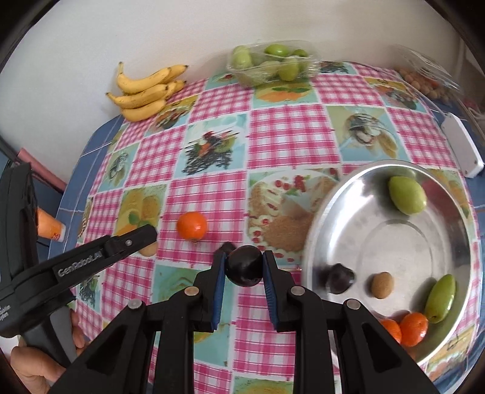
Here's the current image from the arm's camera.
The real width of the tangerine at (191, 223) is roughly 35 mm.
